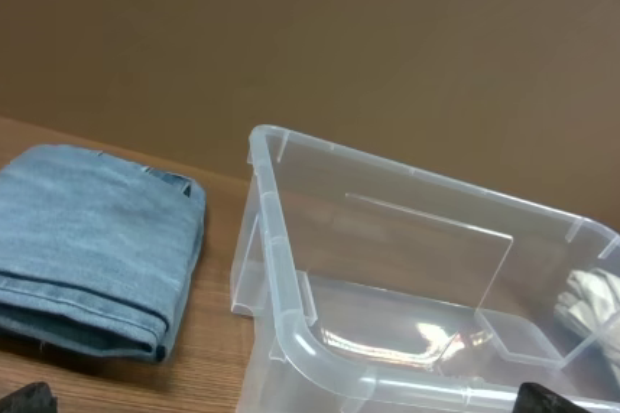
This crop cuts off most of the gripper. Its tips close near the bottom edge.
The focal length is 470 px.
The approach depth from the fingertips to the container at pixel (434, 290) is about 357 millimeters.
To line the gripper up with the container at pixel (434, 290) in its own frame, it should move 155 millimeters to the right and 197 millimeters down.
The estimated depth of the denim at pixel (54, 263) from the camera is 299 millimeters.
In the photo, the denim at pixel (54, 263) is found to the left of the gripper.
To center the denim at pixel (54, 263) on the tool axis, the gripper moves 150 millimeters to the left and 72 millimeters down.
